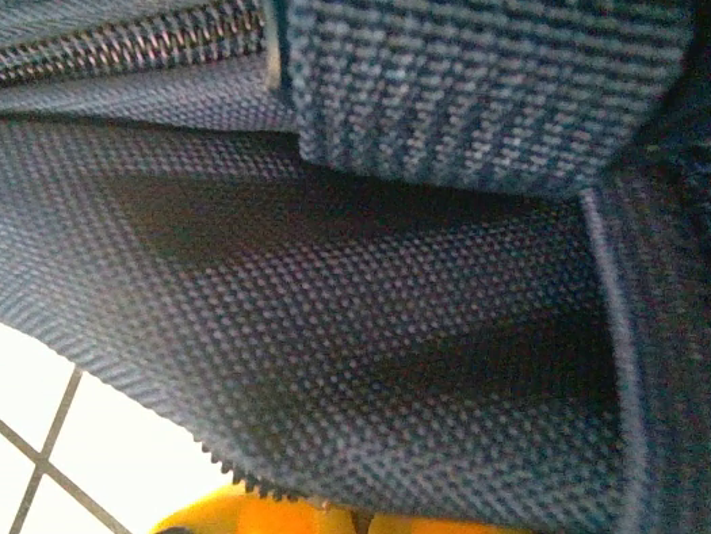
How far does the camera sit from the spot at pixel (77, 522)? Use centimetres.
13.4 centimetres
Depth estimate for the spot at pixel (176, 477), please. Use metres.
0.124 metres
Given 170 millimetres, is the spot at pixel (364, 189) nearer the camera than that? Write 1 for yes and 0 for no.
1
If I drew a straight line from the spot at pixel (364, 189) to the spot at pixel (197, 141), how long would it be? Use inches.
0.9 inches
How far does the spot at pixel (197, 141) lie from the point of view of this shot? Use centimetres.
7.2 centimetres
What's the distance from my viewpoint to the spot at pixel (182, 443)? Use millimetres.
124 millimetres
